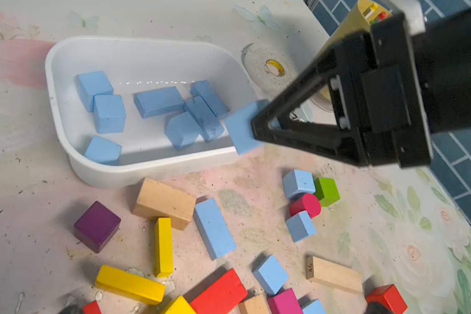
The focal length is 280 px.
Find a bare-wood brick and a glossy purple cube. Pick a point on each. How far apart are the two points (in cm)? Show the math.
Bare-wood brick: pixel (164, 202), depth ≈ 29.5 cm
Glossy purple cube: pixel (97, 225), depth ≈ 25.8 cm
Gap in the image plane ≈ 5.5 cm
Depth gap = 29.5 - 25.8 = 3.7 cm
Distance = √(gap in the image plane² + depth gap²) = √(5.5² + 3.7²) = 6.6 cm
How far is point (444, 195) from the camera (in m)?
0.585
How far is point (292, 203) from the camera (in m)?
0.391
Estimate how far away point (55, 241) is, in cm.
26.4
